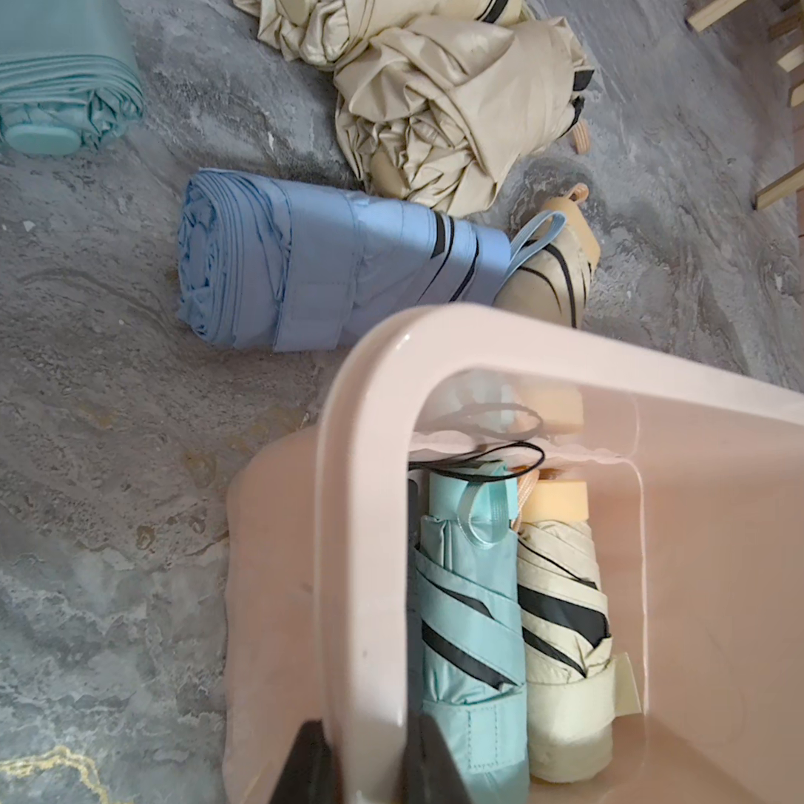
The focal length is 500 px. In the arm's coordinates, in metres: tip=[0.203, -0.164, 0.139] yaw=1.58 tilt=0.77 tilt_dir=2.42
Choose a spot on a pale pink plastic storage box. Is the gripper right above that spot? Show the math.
Pale pink plastic storage box: at (707, 756)
Spot straight below the gripper: (195, 608)
Offset right in the image: about 0.227 m
Offset up in the image: about -0.079 m
Image right, in the arm's axes = (cos(yaw), sin(yaw)) = (cos(1.58), sin(1.58)) = (-0.009, 1.000)
Image up, in the arm's axes = (-sin(yaw), cos(yaw)) = (-1.000, -0.009)
Move = offset right * image right + offset up * image up = 0.227 * (-0.009, 1.000) + (-0.079) * (-1.000, -0.009) = (0.077, 0.228) m
Target = tip + move = (0.203, -0.164) + (0.077, 0.228) = (0.280, 0.064) m
Length of the move = sqrt(0.077^2 + 0.228^2) = 0.241 m
Lined up (within 0.02 m)? 0.241 >= 0.02, so no
